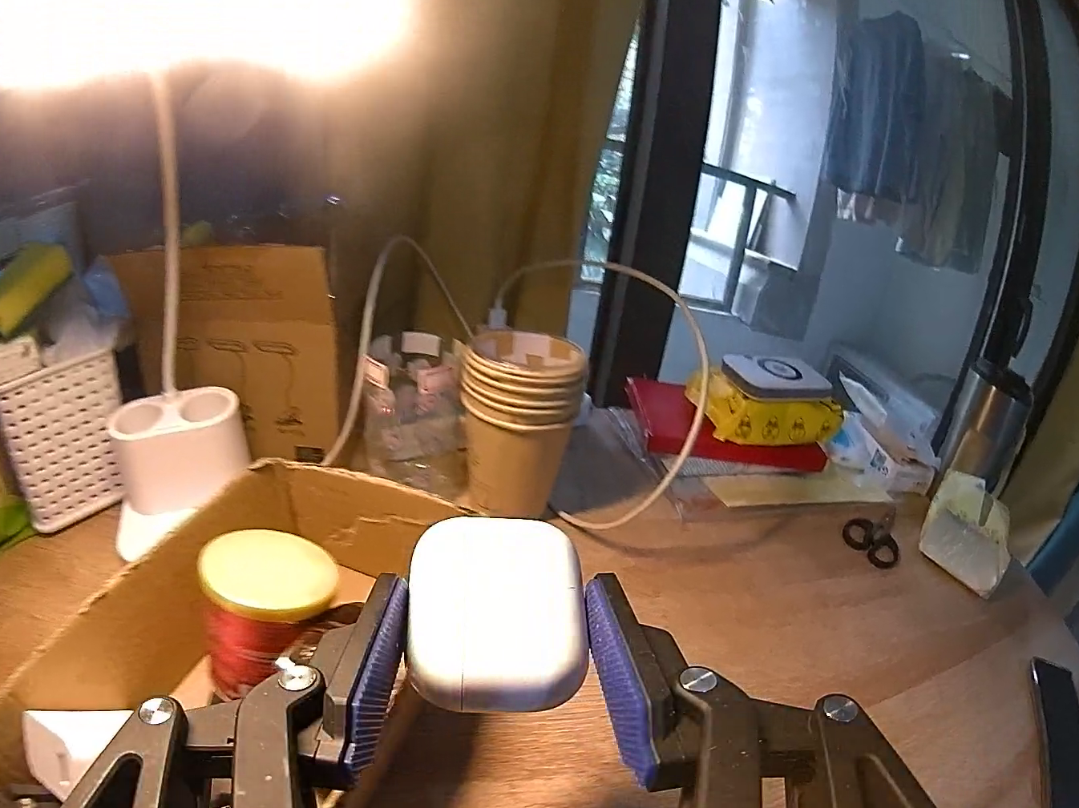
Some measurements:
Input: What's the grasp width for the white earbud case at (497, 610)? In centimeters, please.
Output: 4.1 centimeters
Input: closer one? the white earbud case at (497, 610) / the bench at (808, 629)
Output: The white earbud case
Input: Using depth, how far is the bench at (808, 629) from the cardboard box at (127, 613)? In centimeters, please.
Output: 37.0 centimeters
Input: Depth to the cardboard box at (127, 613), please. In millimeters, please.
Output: 159 millimeters
